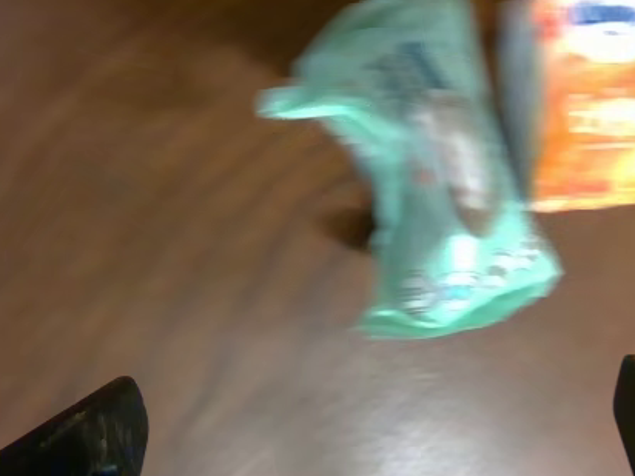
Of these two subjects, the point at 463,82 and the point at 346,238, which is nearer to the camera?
the point at 463,82

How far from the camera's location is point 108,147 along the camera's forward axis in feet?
0.59

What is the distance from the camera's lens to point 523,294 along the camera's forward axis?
0.537 feet

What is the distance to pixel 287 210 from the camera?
0.18 metres

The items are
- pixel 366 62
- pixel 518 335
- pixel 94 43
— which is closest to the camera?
pixel 366 62

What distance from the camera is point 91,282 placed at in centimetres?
18.7

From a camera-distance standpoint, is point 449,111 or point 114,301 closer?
point 449,111

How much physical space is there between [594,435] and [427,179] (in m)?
0.15

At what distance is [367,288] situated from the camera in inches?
7.56

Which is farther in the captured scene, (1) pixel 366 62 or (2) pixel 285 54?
(2) pixel 285 54

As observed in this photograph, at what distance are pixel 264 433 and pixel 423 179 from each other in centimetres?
11.9

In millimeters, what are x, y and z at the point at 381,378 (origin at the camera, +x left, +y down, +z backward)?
(-26, 56, -199)

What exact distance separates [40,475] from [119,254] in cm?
12.1

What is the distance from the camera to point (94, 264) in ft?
0.61

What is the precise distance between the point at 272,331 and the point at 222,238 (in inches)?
1.59

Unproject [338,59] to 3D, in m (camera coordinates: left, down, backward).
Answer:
(-0.007, -0.053, -0.149)

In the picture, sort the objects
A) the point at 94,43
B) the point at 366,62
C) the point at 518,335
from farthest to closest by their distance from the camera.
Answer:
the point at 518,335 → the point at 94,43 → the point at 366,62

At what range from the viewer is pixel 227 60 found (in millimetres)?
175

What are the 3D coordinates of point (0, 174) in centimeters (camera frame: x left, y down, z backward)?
(10.6, -2.1, -17.9)

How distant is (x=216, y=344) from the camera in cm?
19.3

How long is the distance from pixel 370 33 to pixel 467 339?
0.12 m

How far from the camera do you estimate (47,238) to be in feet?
0.60

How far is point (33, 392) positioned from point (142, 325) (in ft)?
0.15
